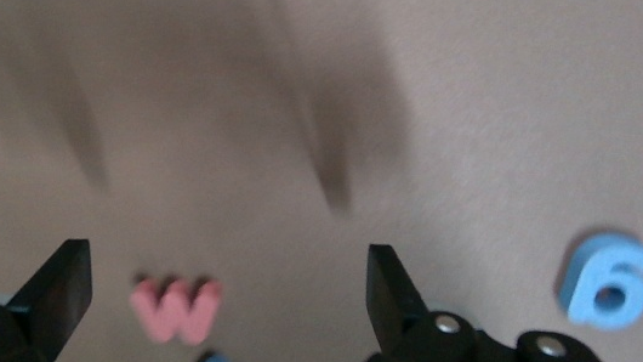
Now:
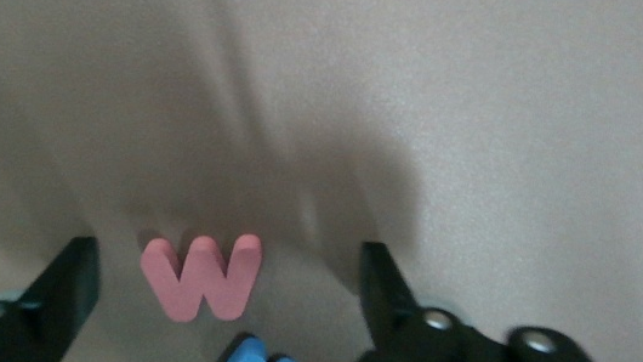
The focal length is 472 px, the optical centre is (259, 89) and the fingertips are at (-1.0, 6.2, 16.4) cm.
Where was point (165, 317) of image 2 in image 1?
[146, 340]
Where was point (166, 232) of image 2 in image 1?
[152, 274]
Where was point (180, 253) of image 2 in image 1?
[161, 292]
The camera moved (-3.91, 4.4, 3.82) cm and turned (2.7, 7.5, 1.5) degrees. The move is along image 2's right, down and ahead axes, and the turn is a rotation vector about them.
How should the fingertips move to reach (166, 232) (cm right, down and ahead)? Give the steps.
Match in image 1: (152, 274)
Lens distortion: small
Without the rotation = (152, 274) rotated by (-2.7, -7.5, -1.5) degrees = (87, 312)
Parallax in y = 312 - 232 = 80 px
Pixels from centre = 312 - 89 = 223 px
Depth = (focal length * move down - pixels from centre * move ahead) / parallax = (472 * 4.4 - 223 * 3.82) / 80 = (2076.8 - 851.86) / 80 = 1224.94 / 80 = 15.3 cm
Right of the camera = (x - centre x) * depth / focal length = (166 - 259) * 15.3 / 472 = -3.0 cm
Down from the camera = (y - centre y) * depth / focal length = (232 - 89) * 15.3 / 472 = 4.6 cm
Offset = (right, down, depth) - fingertips = (-3.0, 4.6, 15.3) - (-1.0, 6.2, 16.4) = (-2.0, -1.6, -1.1) cm
Between the fingers? maybe
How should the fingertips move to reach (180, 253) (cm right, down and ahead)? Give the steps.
Match in image 1: (161, 292)
Lens distortion: small
Without the rotation = (161, 292) rotated by (-2.7, -7.5, -1.5) degrees = (97, 331)
Parallax in x = 97 - 180 = -83 px
Pixels from centre = 97 - 259 = -162 px
Depth = (focal length * move right - pixels from centre * move ahead) / parallax = (472 * (-3.91) - (-162) * 3.82) / (-83) = (-1845.52 - (-618.84)) / (-83) = -1226.68 / (-83) = 14.8 cm
Right of the camera = (x - centre x) * depth / focal length = (180 - 259) * 14.8 / 472 = -2.5 cm
Down from the camera = (y - centre y) * depth / focal length = (253 - 89) * 14.8 / 472 = 5.1 cm
Offset = (right, down, depth) - fingertips = (-2.5, 5.1, 14.8) - (-1.0, 6.2, 16.4) = (-1.5, -1.1, -1.6) cm
Between the fingers? maybe
